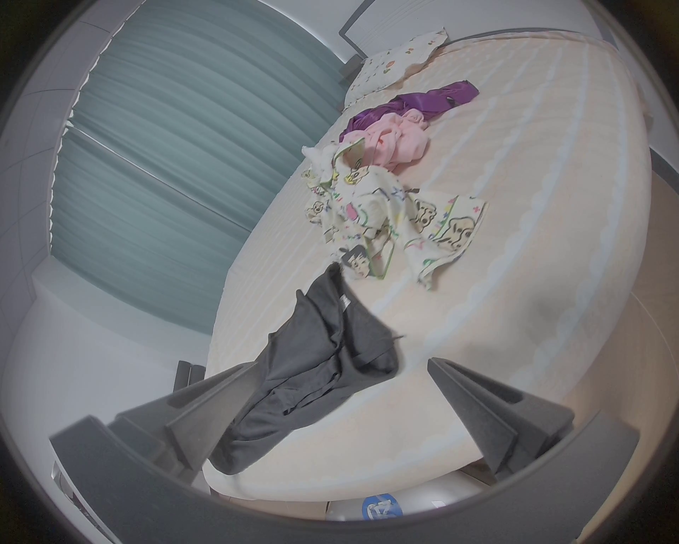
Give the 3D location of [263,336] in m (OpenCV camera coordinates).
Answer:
(-0.182, 0.152, 0.408)

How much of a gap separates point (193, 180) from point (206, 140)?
1.131 ft

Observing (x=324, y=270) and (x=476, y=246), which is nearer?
(x=476, y=246)

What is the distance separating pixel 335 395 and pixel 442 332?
0.133 metres

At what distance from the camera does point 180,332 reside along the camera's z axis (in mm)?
1815

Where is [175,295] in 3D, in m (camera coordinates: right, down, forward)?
(-1.888, 0.261, 1.668)

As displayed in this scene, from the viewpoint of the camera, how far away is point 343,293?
0.259 metres

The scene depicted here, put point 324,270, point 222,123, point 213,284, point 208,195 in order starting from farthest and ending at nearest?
1. point 213,284
2. point 208,195
3. point 222,123
4. point 324,270

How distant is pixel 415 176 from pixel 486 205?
5.39 inches

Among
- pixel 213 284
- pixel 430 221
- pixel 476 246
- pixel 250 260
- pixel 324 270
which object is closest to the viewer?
pixel 476 246

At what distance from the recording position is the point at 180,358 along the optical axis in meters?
1.602

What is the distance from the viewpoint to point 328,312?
0.248m

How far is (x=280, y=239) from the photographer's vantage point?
0.616 meters

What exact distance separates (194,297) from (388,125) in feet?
7.851

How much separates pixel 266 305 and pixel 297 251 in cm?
16.9

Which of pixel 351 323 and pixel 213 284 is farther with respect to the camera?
pixel 213 284

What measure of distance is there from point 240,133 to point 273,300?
1474 millimetres

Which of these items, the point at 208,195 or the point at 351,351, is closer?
the point at 351,351

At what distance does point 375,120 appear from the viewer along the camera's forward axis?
0.307m

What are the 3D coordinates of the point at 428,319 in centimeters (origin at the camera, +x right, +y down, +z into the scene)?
(8.6, 4.5, 16.5)

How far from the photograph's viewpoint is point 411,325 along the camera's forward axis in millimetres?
175

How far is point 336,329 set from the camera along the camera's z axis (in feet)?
0.734

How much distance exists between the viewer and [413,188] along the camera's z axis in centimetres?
25.5
